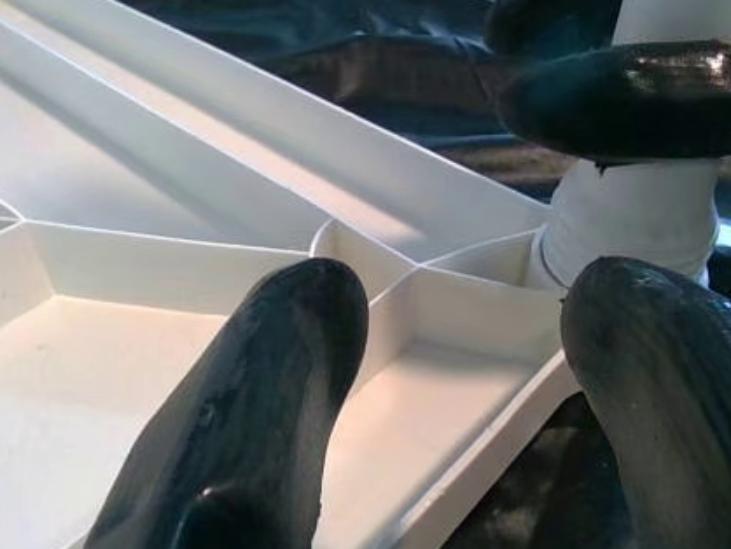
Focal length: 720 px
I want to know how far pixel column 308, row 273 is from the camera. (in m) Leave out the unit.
0.093
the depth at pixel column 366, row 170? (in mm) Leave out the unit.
249
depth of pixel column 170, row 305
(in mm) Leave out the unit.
199
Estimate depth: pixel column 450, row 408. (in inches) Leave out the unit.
6.9
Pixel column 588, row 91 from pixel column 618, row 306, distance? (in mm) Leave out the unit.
74
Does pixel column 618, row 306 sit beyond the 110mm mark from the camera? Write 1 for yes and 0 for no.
0
